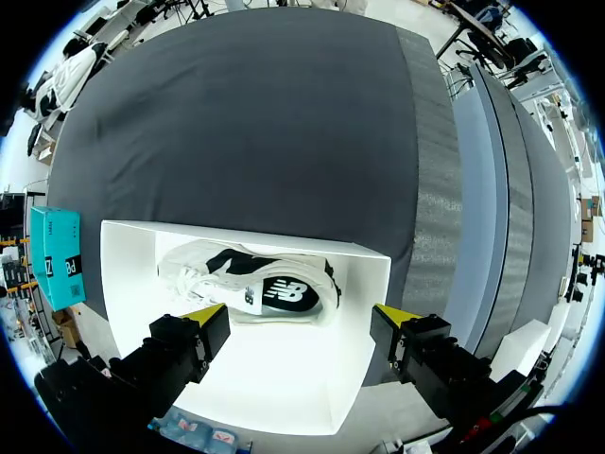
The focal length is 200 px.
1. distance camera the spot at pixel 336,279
12.6 in
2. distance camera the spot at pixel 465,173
12.5 in
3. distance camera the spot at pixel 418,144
12.3 in
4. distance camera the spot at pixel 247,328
12.6 in
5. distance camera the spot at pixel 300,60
12.0 in
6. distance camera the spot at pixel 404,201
12.5 in
